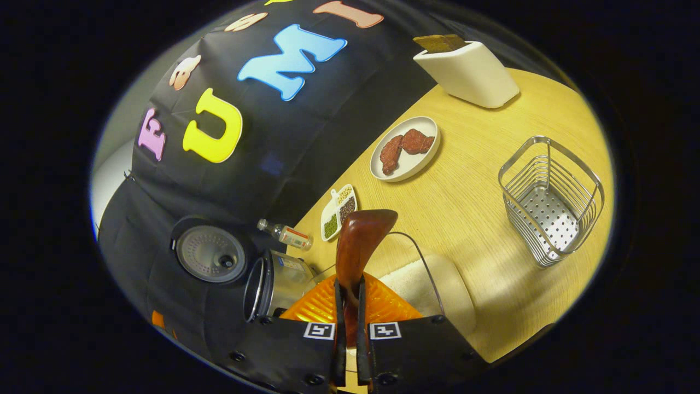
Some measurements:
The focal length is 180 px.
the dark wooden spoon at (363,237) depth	9.5 centimetres
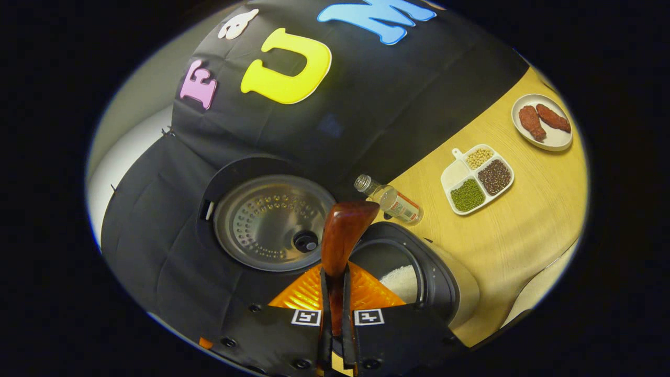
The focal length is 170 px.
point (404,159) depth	55.3 centimetres
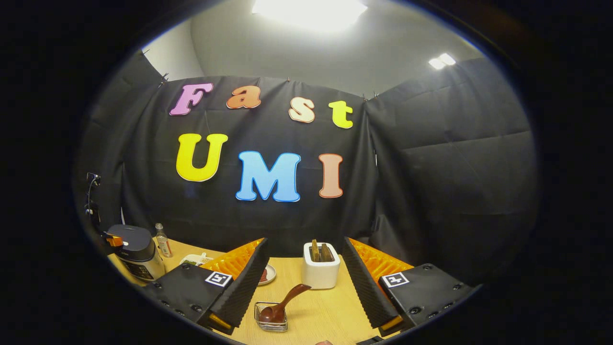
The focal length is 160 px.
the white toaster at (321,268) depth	40.3 centimetres
